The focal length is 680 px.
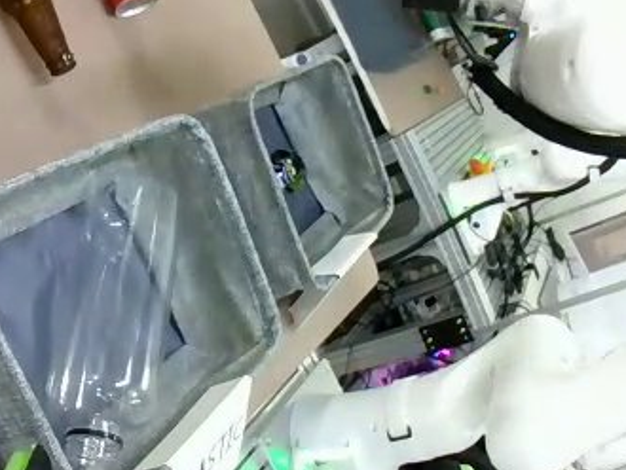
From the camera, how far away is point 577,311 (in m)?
1.734

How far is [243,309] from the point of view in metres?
0.612

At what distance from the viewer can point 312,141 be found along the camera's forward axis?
0.878 metres

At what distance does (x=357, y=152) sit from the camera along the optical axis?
877 millimetres

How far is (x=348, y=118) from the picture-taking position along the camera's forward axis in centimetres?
86.6

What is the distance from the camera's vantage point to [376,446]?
2.599ft

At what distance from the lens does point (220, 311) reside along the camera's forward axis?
0.621 metres
